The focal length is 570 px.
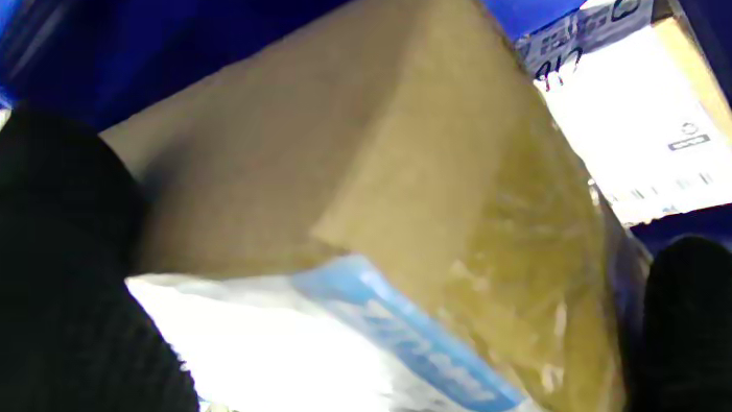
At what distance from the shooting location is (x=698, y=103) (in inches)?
7.91

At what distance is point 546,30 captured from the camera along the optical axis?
23.6 centimetres

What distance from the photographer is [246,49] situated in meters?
0.218

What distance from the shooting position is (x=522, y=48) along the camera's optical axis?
244 mm

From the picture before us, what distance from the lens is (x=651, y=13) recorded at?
0.192m

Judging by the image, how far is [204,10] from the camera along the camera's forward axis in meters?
0.208

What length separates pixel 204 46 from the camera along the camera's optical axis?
8.18 inches

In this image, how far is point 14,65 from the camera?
0.169 m

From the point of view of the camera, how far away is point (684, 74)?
0.195m

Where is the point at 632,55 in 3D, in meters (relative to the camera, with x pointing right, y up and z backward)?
(0.095, 0.054, -0.200)
